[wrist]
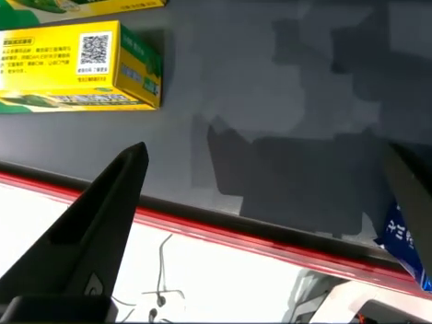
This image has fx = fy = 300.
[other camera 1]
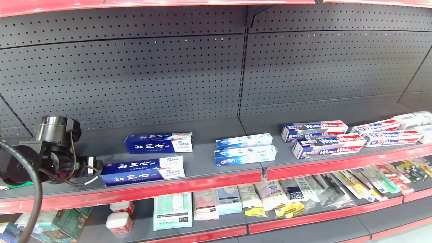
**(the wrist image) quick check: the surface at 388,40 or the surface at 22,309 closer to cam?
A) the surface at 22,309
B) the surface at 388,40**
A

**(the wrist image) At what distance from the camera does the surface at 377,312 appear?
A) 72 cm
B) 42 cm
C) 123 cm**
A

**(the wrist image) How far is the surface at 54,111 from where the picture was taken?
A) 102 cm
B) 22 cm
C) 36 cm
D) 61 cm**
B

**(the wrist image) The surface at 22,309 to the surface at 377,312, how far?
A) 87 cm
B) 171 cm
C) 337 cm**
A

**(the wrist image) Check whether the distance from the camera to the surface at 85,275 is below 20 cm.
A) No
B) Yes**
B

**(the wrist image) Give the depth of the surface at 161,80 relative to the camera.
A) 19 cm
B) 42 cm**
A

